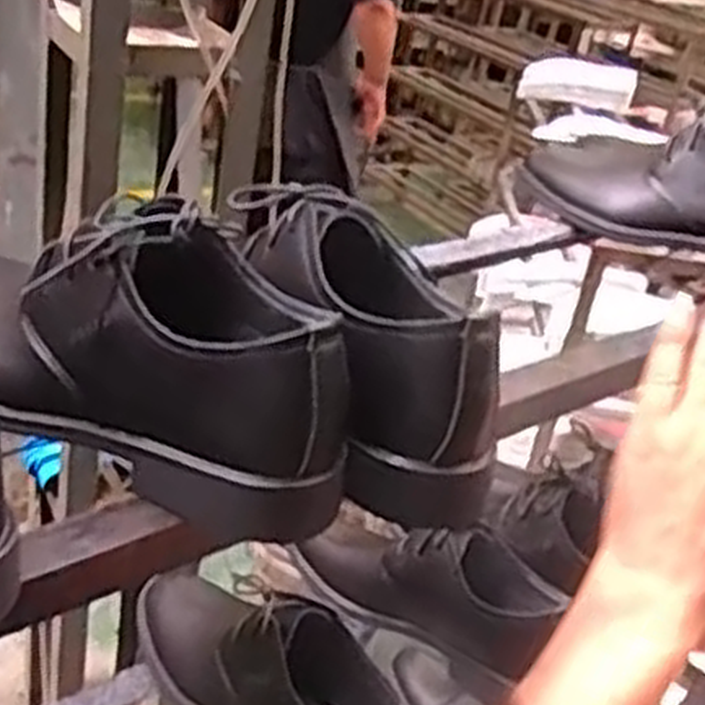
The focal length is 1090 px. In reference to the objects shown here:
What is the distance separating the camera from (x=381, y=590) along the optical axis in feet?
2.869

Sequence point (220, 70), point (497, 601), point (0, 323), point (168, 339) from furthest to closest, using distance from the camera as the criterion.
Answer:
point (220, 70) → point (497, 601) → point (0, 323) → point (168, 339)

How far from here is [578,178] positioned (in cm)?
96.3

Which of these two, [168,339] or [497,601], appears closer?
[168,339]

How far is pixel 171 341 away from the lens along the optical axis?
45.2 cm

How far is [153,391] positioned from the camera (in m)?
0.460

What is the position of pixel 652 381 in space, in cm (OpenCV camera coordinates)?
(15.6, 1.7, 59.5)

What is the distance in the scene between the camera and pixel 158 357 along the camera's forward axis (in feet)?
1.488

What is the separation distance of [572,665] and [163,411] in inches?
10.10

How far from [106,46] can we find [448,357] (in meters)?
0.999

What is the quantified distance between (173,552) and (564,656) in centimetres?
22.5

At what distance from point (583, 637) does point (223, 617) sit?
0.934ft

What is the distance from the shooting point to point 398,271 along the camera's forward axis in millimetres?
534

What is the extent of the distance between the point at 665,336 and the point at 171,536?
0.953 feet

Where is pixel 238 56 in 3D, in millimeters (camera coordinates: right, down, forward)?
(-145, -366, 1396)

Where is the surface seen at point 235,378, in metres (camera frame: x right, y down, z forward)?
(-0.049, 0.011, 0.448)

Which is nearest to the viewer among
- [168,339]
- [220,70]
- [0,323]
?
[168,339]

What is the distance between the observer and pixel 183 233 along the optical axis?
458mm

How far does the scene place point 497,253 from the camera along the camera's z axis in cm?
86.2

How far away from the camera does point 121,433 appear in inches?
18.65

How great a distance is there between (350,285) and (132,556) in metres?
0.161

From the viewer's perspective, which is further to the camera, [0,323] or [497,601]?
[497,601]
